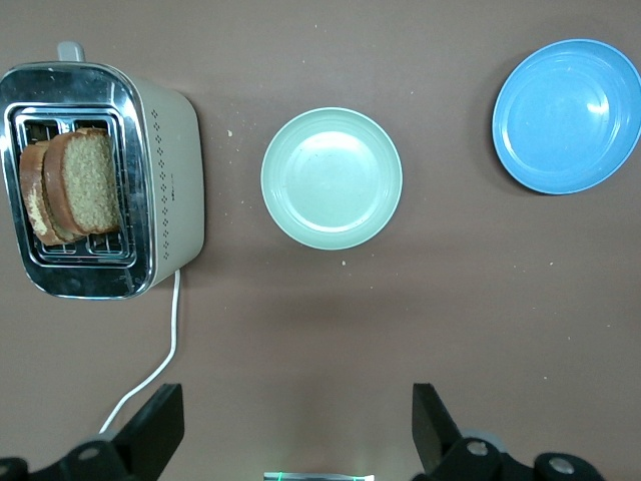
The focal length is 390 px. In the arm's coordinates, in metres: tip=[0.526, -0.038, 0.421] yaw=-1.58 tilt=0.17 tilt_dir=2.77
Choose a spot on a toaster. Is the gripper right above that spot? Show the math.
Toaster: pixel (50, 99)
Spot straight below the gripper: (334, 215)
Offset right in the image ≈ -0.275 m
Offset up in the image ≈ 0.150 m
Image right, in the arm's axes = (cos(yaw), sin(yaw)) = (cos(-1.58), sin(-1.58)) = (-0.009, -1.000)
Image up, in the arm's axes = (-sin(yaw), cos(yaw)) = (1.000, -0.009)
Move = offset right × image right + offset up × image up = -0.275 × (-0.009, -1.000) + 0.150 × (1.000, -0.009) = (0.152, 0.274) m
Target = tip + move = (0.526, -0.038) + (0.152, 0.274) = (0.678, 0.236) m
Length of the move = √(0.152² + 0.274²) = 0.313 m
Lined up (within 0.02 m)? 0.313 ≥ 0.02, so no
